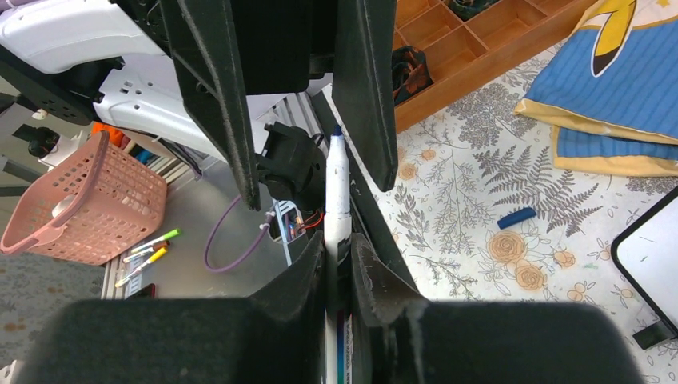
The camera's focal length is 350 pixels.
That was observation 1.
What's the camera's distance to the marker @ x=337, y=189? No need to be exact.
around 5 inches
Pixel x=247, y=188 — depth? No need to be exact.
around 4 inches
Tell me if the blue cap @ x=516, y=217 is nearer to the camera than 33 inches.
yep
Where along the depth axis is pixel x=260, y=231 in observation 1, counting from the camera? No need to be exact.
around 23 inches
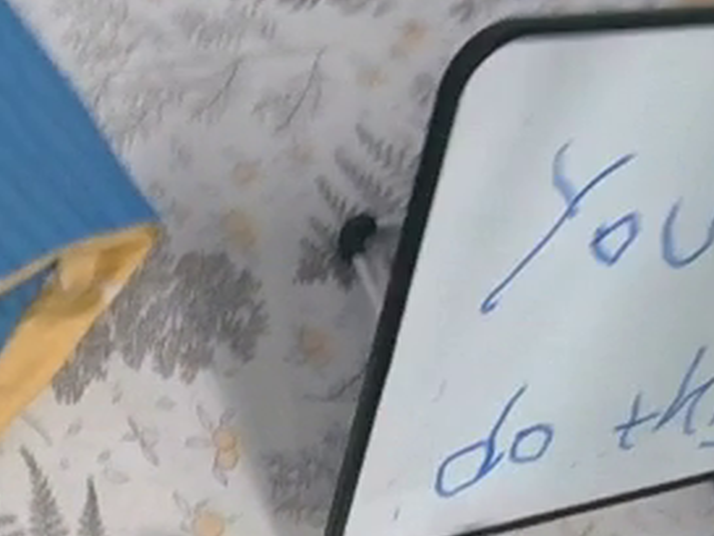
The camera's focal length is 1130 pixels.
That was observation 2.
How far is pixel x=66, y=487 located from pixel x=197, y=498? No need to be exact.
around 2 inches
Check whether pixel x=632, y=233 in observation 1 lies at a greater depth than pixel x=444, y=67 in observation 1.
nope
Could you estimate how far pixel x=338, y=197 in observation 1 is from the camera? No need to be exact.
around 5 inches
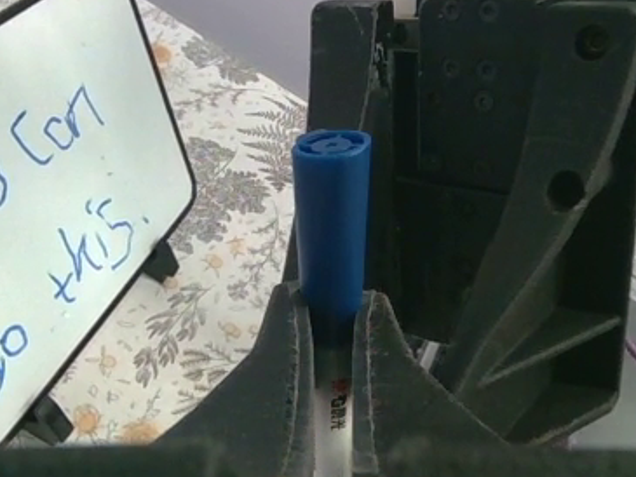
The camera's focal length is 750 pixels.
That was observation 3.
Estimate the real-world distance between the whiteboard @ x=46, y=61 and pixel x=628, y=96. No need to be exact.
around 15 inches
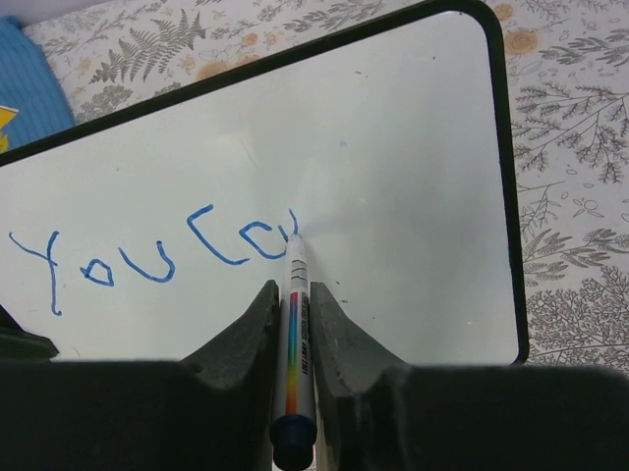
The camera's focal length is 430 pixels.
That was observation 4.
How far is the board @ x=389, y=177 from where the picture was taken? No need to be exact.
around 8 inches
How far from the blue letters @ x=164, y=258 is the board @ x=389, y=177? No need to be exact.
around 5 inches
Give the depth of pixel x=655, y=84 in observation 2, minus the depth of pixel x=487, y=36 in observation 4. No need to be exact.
7 inches
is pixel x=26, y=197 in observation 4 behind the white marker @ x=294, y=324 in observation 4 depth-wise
yep
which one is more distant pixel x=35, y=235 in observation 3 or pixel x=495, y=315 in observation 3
pixel x=35, y=235 in observation 3
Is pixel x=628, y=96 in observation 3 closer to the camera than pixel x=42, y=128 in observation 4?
yep
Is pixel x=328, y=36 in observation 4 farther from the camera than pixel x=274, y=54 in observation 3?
nope
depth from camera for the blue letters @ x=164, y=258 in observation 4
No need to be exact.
around 9 inches
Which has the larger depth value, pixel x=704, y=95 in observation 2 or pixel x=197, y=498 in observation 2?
pixel x=197, y=498 in observation 2
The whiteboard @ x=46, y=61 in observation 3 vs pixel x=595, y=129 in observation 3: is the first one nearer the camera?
nope
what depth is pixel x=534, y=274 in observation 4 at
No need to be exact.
around 12 inches
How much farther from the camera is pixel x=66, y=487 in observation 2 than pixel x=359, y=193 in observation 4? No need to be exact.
8 inches
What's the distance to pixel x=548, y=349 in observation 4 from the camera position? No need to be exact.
around 11 inches
